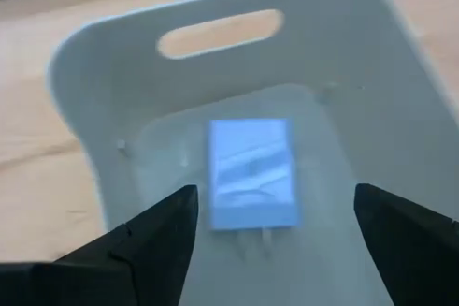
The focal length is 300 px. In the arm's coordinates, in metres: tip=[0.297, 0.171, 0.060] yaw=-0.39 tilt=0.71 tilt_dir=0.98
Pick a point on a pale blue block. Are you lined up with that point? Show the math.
Pale blue block: at (252, 174)
Spot straight below the gripper: (255, 208)
Gap right in the image: about -0.001 m
Gap up in the image: about 0.017 m
Image right, in the arm's axes = (cos(yaw), sin(yaw)) = (cos(-0.39), sin(-0.39)) = (0.925, -0.380)
Image up, in the arm's axes = (-sin(yaw), cos(yaw)) = (0.380, 0.925)
Move = gap right * image right + gap up * image up = -0.001 * (0.925, -0.380) + 0.017 * (0.380, 0.925) = (0.006, 0.016) m
New position = tip + move = (0.297, 0.171) + (0.006, 0.016) = (0.303, 0.187) m
Distance to move = sqrt(0.006^2 + 0.016^2) = 0.017 m
Lined up (within 0.02 m)? 0.017 < 0.02, so yes
